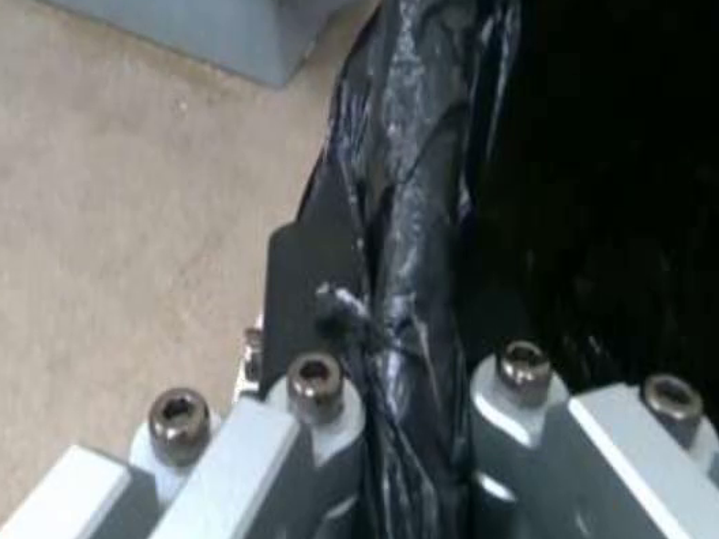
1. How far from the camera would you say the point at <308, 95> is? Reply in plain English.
The distance between the lens and the point at <308, 95> is 726 millimetres.
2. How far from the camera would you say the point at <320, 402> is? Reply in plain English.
The distance between the lens and the point at <320, 402> is 93 millimetres.
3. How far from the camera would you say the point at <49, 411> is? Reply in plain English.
The distance between the lens and the point at <49, 411> is 544 millimetres.
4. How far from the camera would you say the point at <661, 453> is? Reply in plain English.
The distance between the lens and the point at <661, 453> is 79 millimetres.
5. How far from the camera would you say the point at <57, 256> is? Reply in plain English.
The distance between the lens and the point at <57, 256> is 623 millimetres.
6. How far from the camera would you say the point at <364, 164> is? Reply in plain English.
The distance between the lens and the point at <364, 164> is 120 millimetres.
